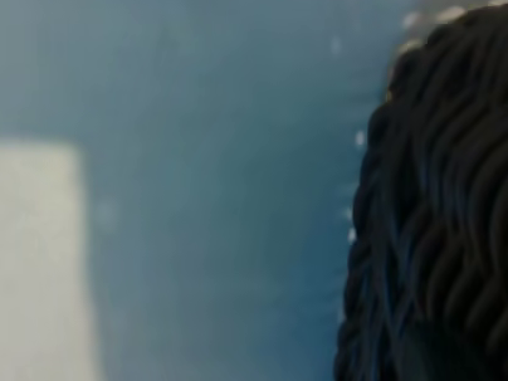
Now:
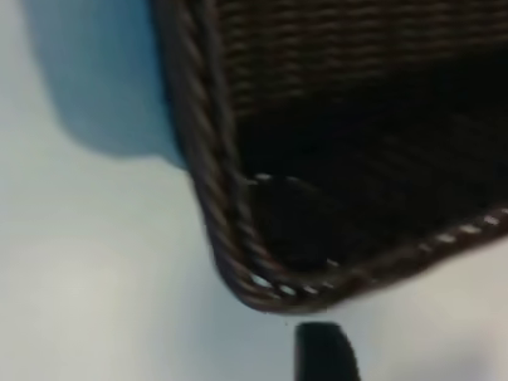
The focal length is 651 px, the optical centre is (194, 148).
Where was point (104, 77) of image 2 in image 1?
[216, 376]
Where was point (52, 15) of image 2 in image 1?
[142, 302]
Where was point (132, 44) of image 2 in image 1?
[271, 325]
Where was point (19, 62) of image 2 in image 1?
[73, 377]
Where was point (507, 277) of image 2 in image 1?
out of view
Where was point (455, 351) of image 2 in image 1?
out of view
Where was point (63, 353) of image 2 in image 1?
out of view
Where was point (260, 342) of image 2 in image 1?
out of view
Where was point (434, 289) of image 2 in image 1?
out of view
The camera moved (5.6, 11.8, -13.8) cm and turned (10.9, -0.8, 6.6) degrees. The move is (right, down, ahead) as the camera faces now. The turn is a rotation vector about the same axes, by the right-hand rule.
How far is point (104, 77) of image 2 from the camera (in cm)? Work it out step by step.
In image 1: (216, 376)
Lens distortion: small
With the camera's turn undone = (216, 376) rotated by (-10.9, 0.8, -6.6) degrees = (264, 522)
Disparity in y = 522 − 77 = 445 px
Pixels from centre = 522 − 148 = 374 px
Depth = (focal length × move down − pixels from centre × move ahead) / disparity = (651 × 11.8 − 374 × (-13.8)) / 445 = (7681.8 − (-5161.2)) / 445 = 12843 / 445 = 28.9 cm
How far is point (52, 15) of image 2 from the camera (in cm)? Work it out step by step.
In image 1: (142, 302)
Lens distortion: small
With the camera's turn undone = (142, 302) rotated by (-10.9, 0.8, -6.6) degrees = (175, 445)
Disparity in y = 445 − 15 = 430 px
Pixels from centre = 445 − 148 = 297 px
Depth = (focal length × move down − pixels from centre × move ahead) / disparity = (651 × 11.8 − 297 × (-13.8)) / 430 = (7681.8 − (-4098.6)) / 430 = 11780.4 / 430 = 27.4 cm
